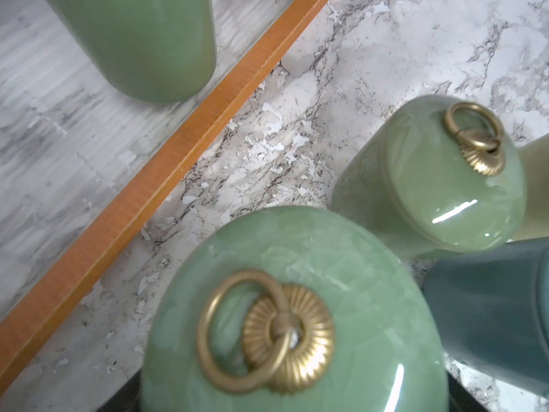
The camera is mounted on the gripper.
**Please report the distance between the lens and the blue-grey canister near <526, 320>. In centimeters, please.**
9.6

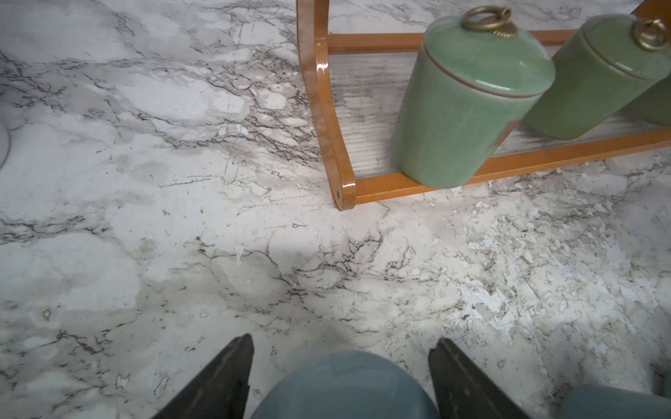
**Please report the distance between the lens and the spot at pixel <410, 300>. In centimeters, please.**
18.5

